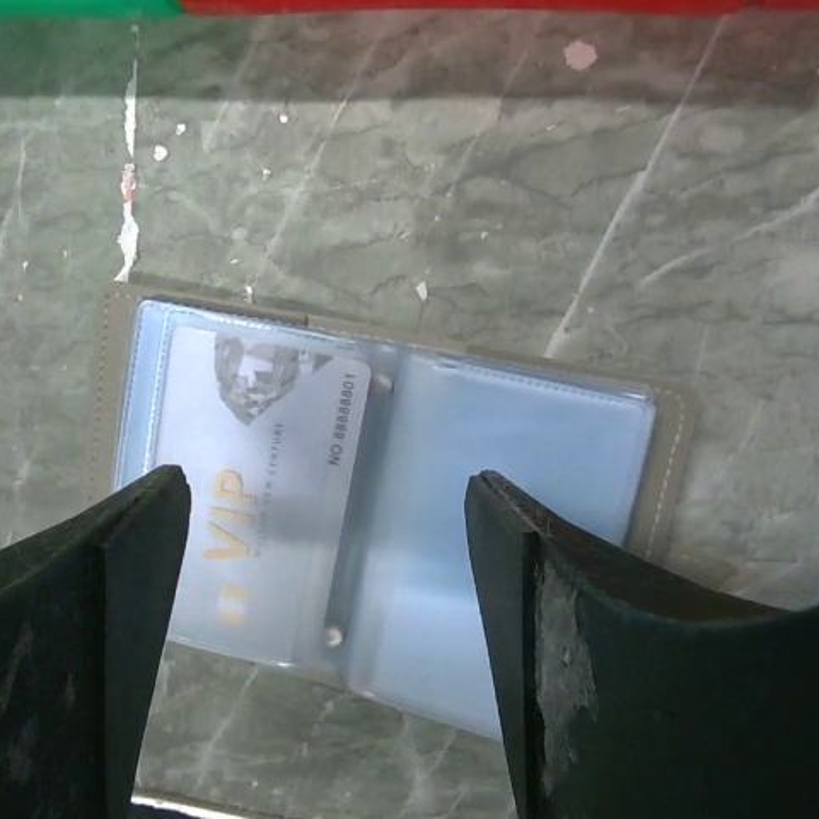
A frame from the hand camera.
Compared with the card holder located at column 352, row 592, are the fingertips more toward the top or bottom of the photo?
top
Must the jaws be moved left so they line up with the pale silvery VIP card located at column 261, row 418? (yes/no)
yes
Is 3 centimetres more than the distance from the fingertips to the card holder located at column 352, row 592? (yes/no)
no
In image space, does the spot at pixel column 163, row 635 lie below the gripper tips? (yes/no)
yes
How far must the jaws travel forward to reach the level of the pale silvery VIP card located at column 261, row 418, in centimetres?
3.1
